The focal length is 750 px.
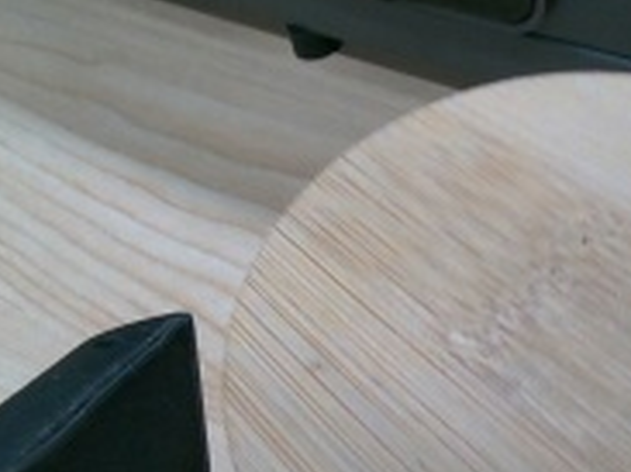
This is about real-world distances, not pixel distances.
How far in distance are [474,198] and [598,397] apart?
2.7 centimetres

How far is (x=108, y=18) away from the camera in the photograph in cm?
30.2

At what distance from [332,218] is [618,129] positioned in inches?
1.32

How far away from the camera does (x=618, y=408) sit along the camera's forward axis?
60 millimetres

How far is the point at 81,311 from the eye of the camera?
209mm

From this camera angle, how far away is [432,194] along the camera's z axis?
8.2cm

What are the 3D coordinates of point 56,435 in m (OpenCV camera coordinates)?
(-0.022, 0.018, 0.070)

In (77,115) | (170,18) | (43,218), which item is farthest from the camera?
(170,18)

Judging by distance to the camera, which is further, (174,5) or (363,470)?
(174,5)

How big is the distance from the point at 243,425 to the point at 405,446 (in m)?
0.016

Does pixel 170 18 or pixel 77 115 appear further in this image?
pixel 170 18

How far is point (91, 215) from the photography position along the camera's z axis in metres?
0.233

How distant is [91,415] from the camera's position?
2.95 inches

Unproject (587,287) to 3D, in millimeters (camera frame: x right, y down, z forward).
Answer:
(26, 5, 69)

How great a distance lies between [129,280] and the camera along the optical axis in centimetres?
21.1

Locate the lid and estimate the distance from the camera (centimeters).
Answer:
(591, 380), 6.3 centimeters

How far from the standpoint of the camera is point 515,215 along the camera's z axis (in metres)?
0.077

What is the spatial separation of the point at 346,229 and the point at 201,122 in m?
0.171
